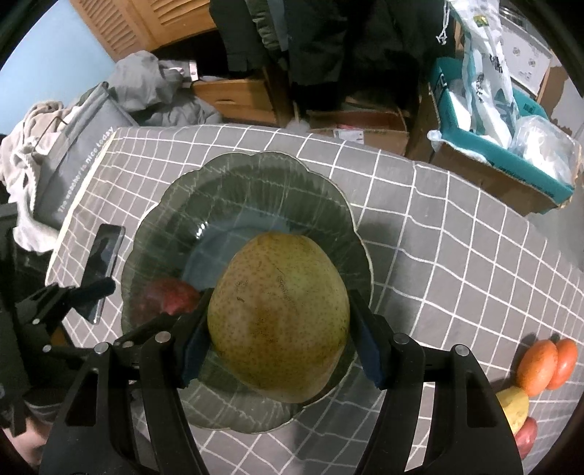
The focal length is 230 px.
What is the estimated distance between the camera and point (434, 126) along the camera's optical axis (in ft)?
0.964

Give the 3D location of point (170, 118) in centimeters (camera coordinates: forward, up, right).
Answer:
(62.3, 40.1, -38.1)

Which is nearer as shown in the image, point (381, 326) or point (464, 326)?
point (381, 326)

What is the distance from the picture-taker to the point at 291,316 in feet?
0.262

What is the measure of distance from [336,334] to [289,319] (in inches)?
0.90

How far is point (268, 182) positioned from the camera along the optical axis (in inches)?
8.59

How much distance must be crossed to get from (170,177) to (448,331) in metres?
0.373

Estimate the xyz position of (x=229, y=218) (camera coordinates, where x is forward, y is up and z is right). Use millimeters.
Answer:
(234, 19, -56)

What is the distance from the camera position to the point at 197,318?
0.088 m

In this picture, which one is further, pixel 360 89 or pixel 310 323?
pixel 360 89

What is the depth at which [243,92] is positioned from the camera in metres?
0.618

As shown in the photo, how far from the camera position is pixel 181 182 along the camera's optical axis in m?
0.233

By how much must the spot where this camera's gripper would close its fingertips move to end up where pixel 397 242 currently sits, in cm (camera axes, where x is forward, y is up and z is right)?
(4.1, 3.2, 9.5)

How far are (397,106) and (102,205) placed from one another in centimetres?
77.9

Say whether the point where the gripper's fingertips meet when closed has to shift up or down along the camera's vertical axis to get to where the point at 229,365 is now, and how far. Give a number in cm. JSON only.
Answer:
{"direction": "down", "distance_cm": 1.9}

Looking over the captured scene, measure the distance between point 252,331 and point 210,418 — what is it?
177mm

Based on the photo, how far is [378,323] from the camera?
83 mm

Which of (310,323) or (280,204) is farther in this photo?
(280,204)

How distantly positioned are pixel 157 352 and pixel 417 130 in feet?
1.864

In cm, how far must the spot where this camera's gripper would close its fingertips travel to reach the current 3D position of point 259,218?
11.5

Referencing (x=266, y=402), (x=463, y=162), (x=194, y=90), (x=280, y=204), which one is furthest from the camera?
(x=194, y=90)

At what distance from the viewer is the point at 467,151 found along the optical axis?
0.245 m

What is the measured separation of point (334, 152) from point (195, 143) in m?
0.190

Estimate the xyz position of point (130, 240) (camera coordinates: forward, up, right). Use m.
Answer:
(0.276, -0.006, -0.222)

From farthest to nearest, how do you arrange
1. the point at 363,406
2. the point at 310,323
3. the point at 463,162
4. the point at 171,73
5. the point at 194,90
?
the point at 194,90 → the point at 171,73 → the point at 463,162 → the point at 363,406 → the point at 310,323

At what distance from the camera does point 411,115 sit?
47.6cm

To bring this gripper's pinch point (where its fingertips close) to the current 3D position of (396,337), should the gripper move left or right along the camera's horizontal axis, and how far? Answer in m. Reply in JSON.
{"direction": "right", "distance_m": 0.043}
